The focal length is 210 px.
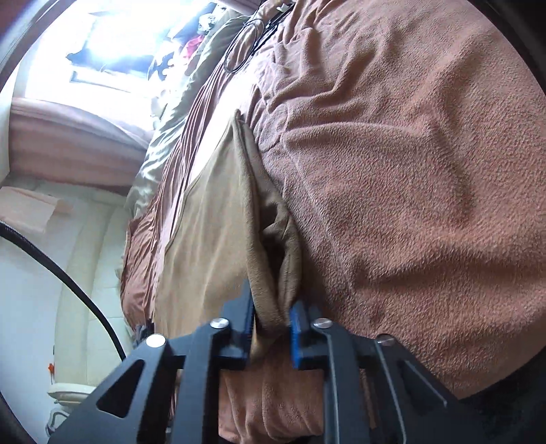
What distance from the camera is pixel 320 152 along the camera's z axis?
15.1cm

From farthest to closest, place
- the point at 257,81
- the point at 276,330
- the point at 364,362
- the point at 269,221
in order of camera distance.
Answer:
the point at 257,81 → the point at 269,221 → the point at 276,330 → the point at 364,362

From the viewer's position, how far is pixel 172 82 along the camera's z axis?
4.116 feet

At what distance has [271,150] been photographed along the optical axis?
0.20 metres

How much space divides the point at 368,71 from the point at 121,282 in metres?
1.29

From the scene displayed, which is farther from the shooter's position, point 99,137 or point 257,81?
point 99,137

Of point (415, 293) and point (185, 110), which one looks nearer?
point (415, 293)

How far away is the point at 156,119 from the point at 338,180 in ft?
4.90

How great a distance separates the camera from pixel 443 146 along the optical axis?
82mm

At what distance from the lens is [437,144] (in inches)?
3.36

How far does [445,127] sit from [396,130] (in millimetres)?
33

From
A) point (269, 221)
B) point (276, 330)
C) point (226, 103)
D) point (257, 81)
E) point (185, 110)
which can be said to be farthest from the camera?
point (185, 110)

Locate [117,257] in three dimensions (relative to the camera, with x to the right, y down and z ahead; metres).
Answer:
(-1.066, 0.159, 1.221)

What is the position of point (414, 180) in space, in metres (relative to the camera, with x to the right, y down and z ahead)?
(0.073, -0.028, 0.096)

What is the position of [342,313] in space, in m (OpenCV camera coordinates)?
(0.036, 0.042, 0.109)

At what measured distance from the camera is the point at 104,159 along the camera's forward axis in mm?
1176

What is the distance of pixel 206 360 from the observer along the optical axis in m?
0.06

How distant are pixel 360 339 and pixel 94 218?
1.94 metres

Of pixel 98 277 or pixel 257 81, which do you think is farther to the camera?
pixel 98 277

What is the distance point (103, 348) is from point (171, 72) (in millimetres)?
1992

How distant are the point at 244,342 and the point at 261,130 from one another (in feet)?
0.73

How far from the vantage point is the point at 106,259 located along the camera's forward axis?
3.791 ft

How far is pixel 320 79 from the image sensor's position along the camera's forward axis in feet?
0.56
